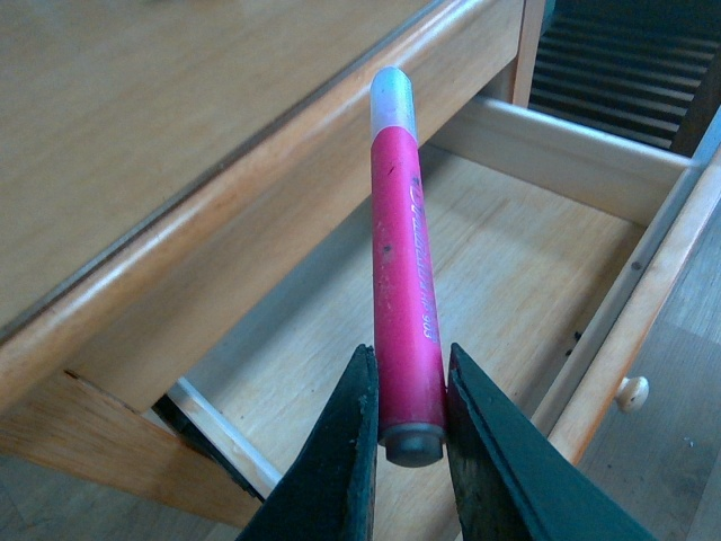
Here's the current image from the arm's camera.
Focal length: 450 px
From this vantage point, how far off is point (507,292)?
36.1 centimeters.

From this vantage point, how far off is point (318,240)?
27.3 centimeters.

From this vantage point, how far off is point (106,512)?
63.1 centimeters.

From this vantage point, how far off is point (29,338)?
15.5 centimeters.

From this vantage point, how far off is point (461,32)?
27.5 centimeters.

